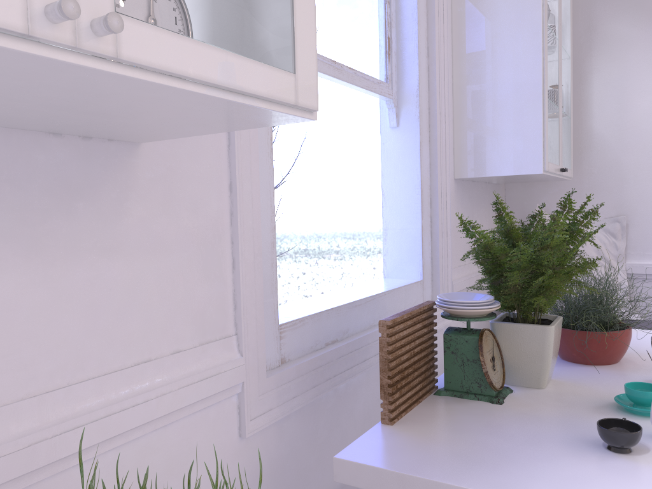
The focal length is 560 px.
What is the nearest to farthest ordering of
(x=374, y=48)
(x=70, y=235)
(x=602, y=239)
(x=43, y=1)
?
(x=43, y=1) → (x=70, y=235) → (x=374, y=48) → (x=602, y=239)

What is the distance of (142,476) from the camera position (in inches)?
41.6

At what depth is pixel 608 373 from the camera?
1.60 meters

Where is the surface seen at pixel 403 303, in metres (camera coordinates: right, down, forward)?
(0.30, 0.23, 2.18)

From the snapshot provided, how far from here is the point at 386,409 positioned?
1261 millimetres

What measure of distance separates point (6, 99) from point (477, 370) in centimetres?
118

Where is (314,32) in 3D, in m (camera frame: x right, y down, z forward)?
(-0.02, -0.31, 0.82)

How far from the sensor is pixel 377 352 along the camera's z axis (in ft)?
6.22

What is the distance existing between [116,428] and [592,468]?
85cm

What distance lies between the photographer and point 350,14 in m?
2.04

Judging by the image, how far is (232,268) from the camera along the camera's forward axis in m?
1.27

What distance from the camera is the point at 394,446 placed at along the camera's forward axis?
1145 millimetres

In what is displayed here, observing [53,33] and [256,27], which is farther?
[256,27]

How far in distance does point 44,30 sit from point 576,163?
10.4 ft

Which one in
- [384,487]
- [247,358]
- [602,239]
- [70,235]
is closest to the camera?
[70,235]

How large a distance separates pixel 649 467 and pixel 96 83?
1093 mm

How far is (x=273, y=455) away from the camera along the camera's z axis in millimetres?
1407

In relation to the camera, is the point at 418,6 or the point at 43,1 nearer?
the point at 43,1

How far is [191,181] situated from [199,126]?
304 millimetres

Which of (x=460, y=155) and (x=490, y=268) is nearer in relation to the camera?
(x=490, y=268)

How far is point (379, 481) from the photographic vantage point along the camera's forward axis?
1054 mm

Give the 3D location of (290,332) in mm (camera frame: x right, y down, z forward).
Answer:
(-96, 238, 1533)

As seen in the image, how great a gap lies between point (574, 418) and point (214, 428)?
802 mm
